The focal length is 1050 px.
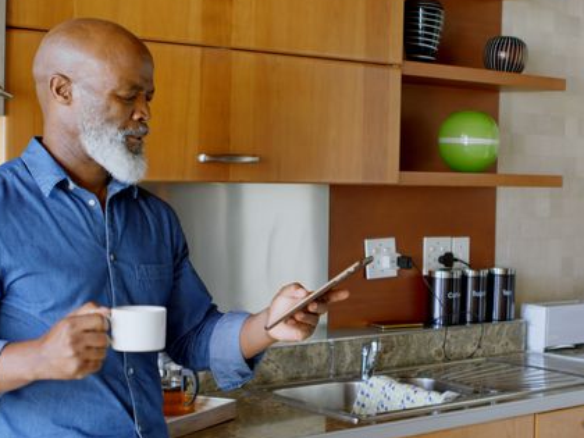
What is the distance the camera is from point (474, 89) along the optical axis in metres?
3.63

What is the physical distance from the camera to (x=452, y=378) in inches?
121

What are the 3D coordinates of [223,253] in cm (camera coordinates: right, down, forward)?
(-20, 10, 305)

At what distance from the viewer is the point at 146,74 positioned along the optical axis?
1.86 m

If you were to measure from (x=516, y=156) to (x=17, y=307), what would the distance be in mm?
2446

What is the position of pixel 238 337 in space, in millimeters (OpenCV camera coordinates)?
(-104, 230, 2049)

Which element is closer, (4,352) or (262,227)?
(4,352)

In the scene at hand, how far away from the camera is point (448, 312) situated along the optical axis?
11.3 feet

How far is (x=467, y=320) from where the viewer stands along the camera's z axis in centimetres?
347

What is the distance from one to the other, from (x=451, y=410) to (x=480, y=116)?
106cm

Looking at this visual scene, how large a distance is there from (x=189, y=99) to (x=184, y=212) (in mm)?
506

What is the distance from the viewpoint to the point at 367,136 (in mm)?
2891

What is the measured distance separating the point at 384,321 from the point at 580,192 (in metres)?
1.13

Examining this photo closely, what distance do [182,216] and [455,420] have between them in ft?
3.07

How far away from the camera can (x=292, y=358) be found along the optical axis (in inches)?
118

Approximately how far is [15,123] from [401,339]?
4.78 ft

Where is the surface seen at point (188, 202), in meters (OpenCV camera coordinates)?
(-0.29, -0.05, 2.95)

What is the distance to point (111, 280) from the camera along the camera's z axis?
6.07 ft

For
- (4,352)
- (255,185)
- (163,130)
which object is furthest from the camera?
(255,185)

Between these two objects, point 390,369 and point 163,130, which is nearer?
point 163,130

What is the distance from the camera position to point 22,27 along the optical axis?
231 centimetres

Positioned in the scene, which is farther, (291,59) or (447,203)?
(447,203)

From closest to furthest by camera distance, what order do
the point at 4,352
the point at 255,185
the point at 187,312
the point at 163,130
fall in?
the point at 4,352 < the point at 187,312 < the point at 163,130 < the point at 255,185
